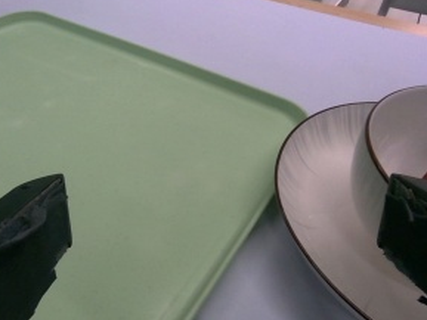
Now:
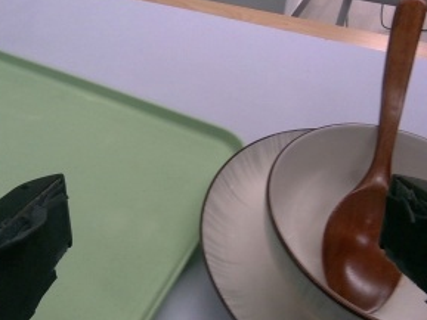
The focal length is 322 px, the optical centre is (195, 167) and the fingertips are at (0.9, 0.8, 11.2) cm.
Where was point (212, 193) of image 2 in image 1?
[284, 155]
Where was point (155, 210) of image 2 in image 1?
[218, 172]
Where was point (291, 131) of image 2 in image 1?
[360, 103]
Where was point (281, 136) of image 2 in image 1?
[351, 106]
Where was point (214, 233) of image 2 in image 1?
[288, 195]
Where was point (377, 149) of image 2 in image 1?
out of view
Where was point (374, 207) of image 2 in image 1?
out of view
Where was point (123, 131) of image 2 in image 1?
[178, 97]
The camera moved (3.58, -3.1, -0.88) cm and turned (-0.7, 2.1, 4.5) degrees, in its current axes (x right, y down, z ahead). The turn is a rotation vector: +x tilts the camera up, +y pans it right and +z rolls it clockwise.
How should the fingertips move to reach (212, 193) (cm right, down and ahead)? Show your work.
Match in image 1: (284, 155)
Lens distortion: small
Without the rotation = (284, 155) rotated by (0.7, -2.1, -4.5) degrees = (270, 145)
Shift in x = 270 − 212 = 58 px
Pixels from centre = 270 − 195 = 75 px
Depth = (focal length × move right − pixels from centre × move ahead) / shift = (322 × 3.58 − 75 × (-0.88)) / 58 = (1152.76 − (-66)) / 58 = 1218.76 / 58 = 21.0 cm
Right of the camera = (x − centre x) × depth / focal length = (212 − 195) × 21.0 / 322 = 1.1 cm
Down from the camera = (y − centre y) × depth / focal length = (193 − 167) × 21.0 / 322 = 1.7 cm
Offset = (right, down, depth) − fingertips = (1.1, 1.7, 21.0) − (0.9, 0.8, 11.2) = (0.2, 0.9, 9.8) cm
Between the fingers? no
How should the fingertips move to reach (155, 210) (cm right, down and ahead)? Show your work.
Match in image 1: (218, 172)
Lens distortion: small
Without the rotation = (218, 172) rotated by (0.7, -2.1, -4.5) degrees = (206, 167)
Shift in x = 206 − 155 = 51 px
Pixels from centre = 206 − 195 = 11 px
Depth = (focal length × move right − pixels from centre × move ahead) / shift = (322 × 3.58 − 11 × (-0.88)) / 51 = (1152.76 − (-9.68)) / 51 = 1162.44 / 51 = 22.8 cm
Right of the camera = (x − centre x) × depth / focal length = (155 − 195) × 22.8 / 322 = -2.8 cm
Down from the camera = (y − centre y) × depth / focal length = (210 − 167) × 22.8 / 322 = 3.0 cm
Offset = (right, down, depth) − fingertips = (-2.8, 3.0, 22.8) − (0.9, 0.8, 11.2) = (-3.7, 2.2, 11.6) cm
Between the fingers? no
